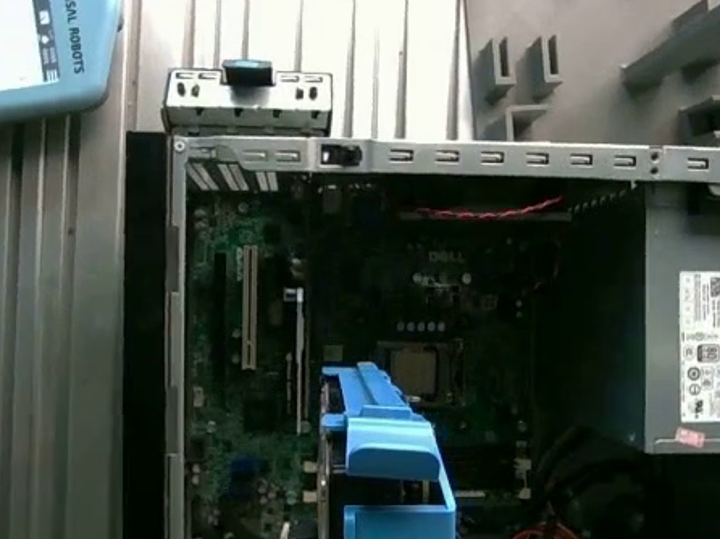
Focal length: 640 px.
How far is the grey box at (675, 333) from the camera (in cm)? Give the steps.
Real span ~ 13.5 cm
Edges: (669, 452), (684, 189)
Span in pixels = sqrt((684 - 669)**2 + (452 - 189)**2) = 263 px
Depth = focal length * real span / span in pixels = 640 * 13.5 / 263 = 32.9 cm
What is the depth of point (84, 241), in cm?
46.3
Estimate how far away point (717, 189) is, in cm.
31.4
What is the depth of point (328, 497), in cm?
11.4
